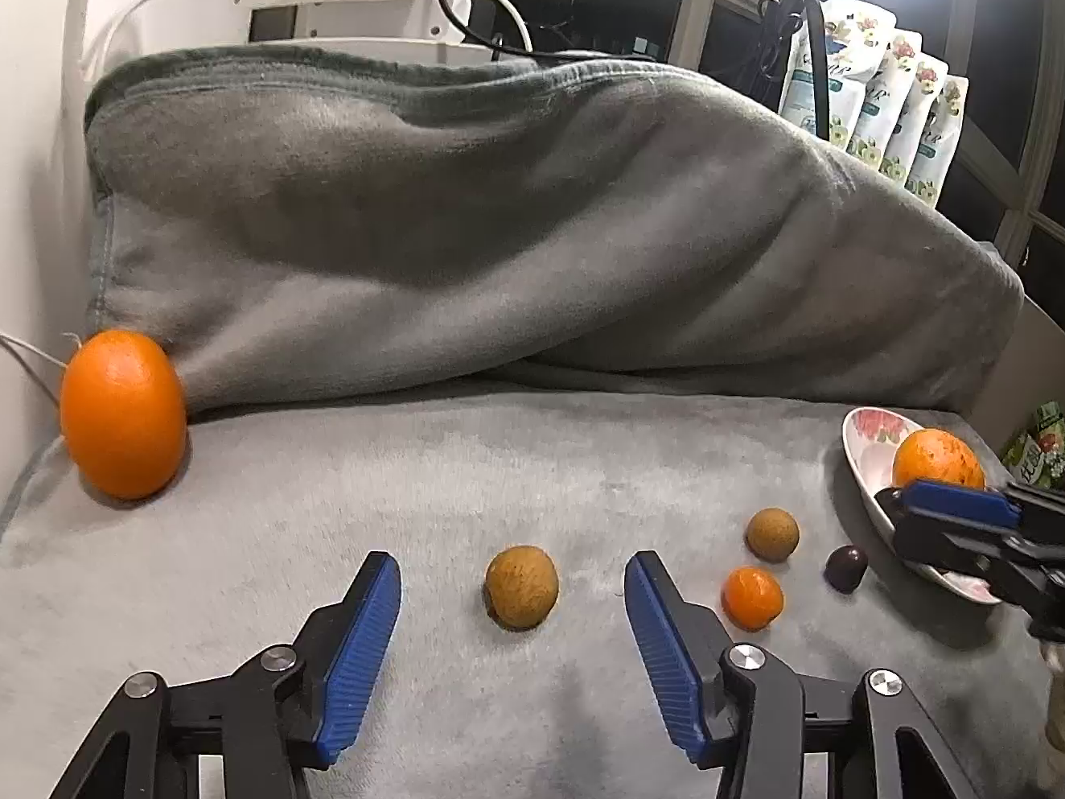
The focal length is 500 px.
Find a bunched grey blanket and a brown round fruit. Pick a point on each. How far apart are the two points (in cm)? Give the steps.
Bunched grey blanket: pixel (564, 222), depth: about 24.3 cm
Brown round fruit: pixel (521, 588), depth: about 16.8 cm
Offset in the image plane: about 16.7 cm
Depth offset = 24.3 - 16.8 = 7.5 cm
Distance = sqrt(offset in the image plane^2 + depth offset^2) = sqrt(16.7^2 + 7.5^2) = 18.3 cm
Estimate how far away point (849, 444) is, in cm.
26.0
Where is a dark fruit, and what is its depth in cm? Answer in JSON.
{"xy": [847, 568], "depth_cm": 20.1}
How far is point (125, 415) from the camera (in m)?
0.155
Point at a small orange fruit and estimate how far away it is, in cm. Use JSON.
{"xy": [753, 596], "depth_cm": 18.2}
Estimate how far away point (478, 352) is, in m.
0.253
